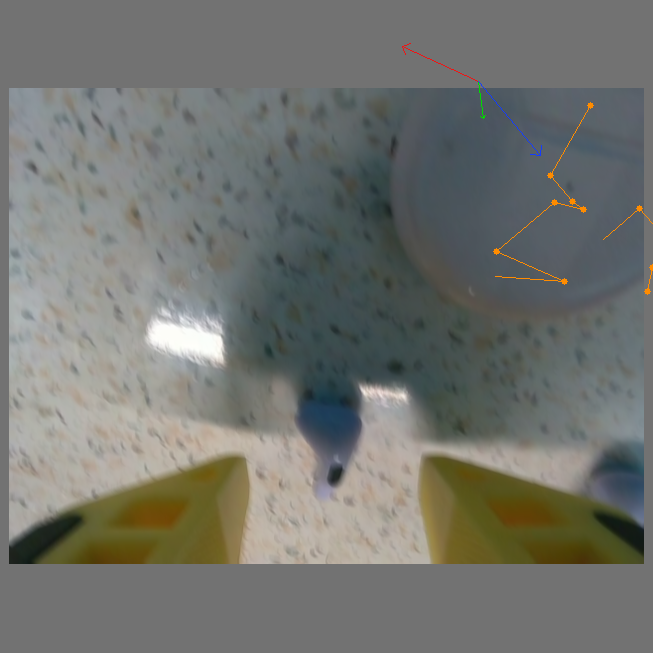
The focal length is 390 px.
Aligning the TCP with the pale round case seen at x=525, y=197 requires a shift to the right.
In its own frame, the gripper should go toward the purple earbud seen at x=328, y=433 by 0.0 in left and 0.4 in up.
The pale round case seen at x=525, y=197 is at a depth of 2.3 in.
